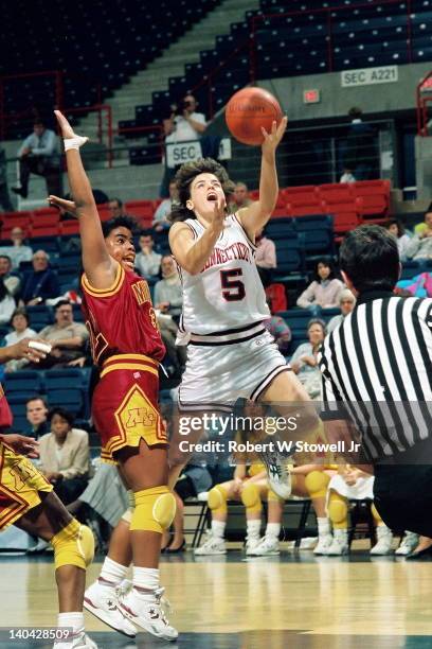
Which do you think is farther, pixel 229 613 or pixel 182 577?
pixel 182 577

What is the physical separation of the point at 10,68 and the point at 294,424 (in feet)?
60.6

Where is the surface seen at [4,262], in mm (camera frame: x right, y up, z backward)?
(-2702, 792, -16234)

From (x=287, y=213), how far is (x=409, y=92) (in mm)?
3186

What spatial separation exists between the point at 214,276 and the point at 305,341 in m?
6.85

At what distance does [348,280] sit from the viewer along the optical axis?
4223 mm

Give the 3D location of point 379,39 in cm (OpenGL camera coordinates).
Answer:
(250, 435, -1942)

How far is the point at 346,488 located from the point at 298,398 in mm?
4153

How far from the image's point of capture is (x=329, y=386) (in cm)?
421

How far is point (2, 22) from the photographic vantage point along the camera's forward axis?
24.4 m

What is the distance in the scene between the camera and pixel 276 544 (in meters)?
10.5

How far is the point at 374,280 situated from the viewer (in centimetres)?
418

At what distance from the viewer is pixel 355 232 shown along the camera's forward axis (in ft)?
13.8

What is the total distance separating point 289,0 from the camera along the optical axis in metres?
21.4

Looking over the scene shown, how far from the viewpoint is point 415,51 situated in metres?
18.9

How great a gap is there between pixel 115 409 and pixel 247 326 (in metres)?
1.10

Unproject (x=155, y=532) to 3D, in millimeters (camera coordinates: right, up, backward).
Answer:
(-271, -926, -5648)

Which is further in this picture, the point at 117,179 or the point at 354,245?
the point at 117,179

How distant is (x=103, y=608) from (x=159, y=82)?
57.5ft

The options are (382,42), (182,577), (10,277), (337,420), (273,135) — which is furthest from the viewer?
(382,42)

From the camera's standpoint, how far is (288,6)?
21234mm

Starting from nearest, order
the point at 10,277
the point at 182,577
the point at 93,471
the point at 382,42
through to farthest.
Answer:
the point at 182,577, the point at 93,471, the point at 10,277, the point at 382,42

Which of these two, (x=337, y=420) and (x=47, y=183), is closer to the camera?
(x=337, y=420)
